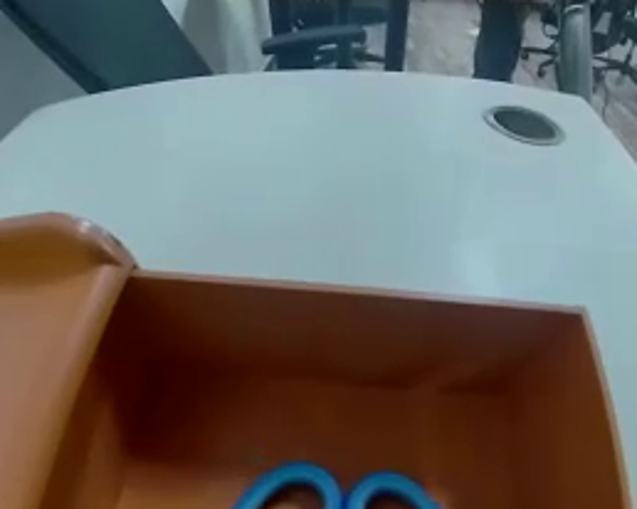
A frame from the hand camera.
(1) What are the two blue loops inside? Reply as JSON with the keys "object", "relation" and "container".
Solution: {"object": "blue loops", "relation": "in", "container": "orange box"}
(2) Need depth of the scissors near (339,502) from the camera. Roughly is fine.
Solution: Around 11 cm.
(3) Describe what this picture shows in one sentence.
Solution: An open orange box with blue looped handles, like those of scissors, visible inside it sits on a pale table, with office chairs in the background.
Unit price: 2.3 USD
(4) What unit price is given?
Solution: 2.3 USD
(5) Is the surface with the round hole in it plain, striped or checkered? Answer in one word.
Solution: Plain
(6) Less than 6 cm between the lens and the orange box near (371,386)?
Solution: No.
